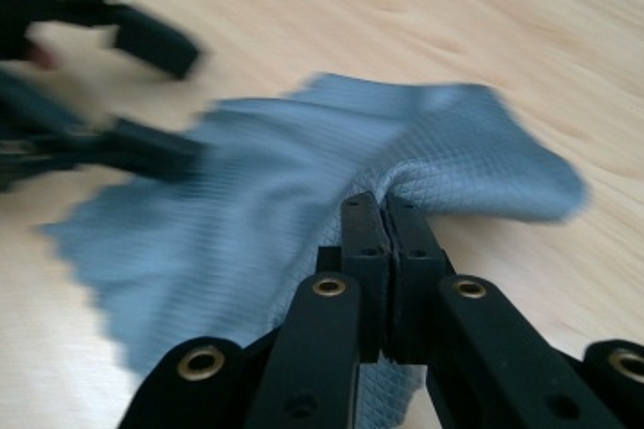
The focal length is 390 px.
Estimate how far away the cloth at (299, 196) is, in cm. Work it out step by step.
Actual span: about 19.0 cm
Edges: (84, 283), (507, 113)
Apparent span = sqrt((507 - 84)^2 + (283 - 113)^2) = 456 px
Depth = focal length * actual span / apparent span = 390 * 19.0 / 456 = 16.2 cm
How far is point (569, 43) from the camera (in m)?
0.24
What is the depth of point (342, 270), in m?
0.08
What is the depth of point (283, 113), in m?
0.19
